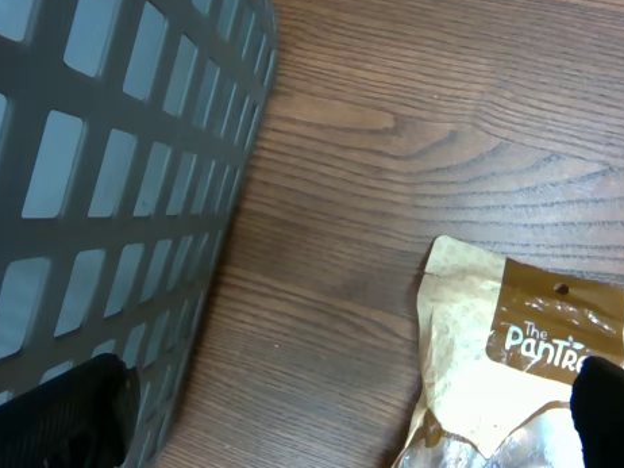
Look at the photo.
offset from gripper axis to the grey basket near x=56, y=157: Left: 7.1cm / up: 3.9cm.
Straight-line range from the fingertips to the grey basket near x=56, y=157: 8.9cm.
